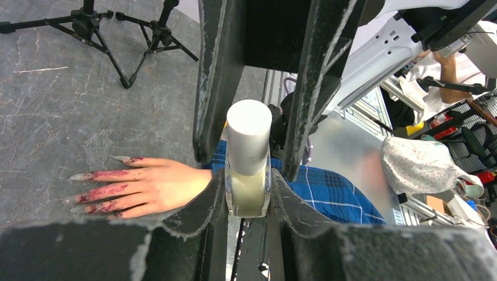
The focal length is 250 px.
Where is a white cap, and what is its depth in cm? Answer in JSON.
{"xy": [249, 118], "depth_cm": 8.5}
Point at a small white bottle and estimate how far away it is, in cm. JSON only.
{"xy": [247, 168], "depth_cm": 10.1}
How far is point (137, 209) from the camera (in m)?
0.347
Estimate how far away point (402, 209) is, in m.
0.755
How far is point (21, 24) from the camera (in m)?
0.396
